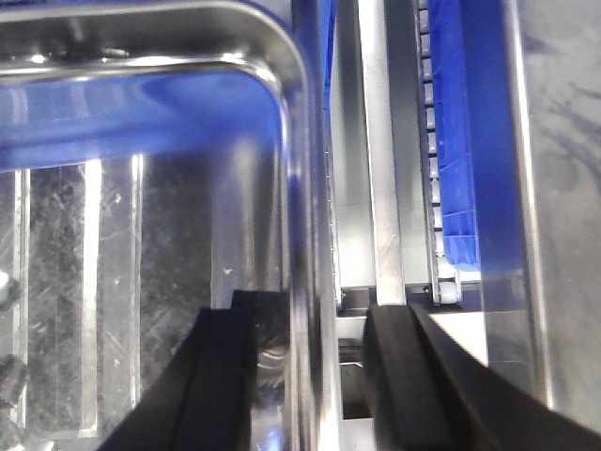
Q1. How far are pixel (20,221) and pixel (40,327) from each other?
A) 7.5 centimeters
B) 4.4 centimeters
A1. B) 4.4 centimeters

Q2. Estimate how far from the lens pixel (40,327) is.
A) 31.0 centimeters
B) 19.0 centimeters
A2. B) 19.0 centimeters

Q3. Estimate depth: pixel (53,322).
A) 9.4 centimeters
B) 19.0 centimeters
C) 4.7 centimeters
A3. B) 19.0 centimeters

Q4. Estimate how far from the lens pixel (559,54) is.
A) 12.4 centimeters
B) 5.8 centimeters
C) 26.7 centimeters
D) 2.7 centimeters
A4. A) 12.4 centimeters

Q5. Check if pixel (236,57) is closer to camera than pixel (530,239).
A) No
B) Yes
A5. A) No

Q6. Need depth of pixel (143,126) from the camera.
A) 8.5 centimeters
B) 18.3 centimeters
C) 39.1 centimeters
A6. B) 18.3 centimeters

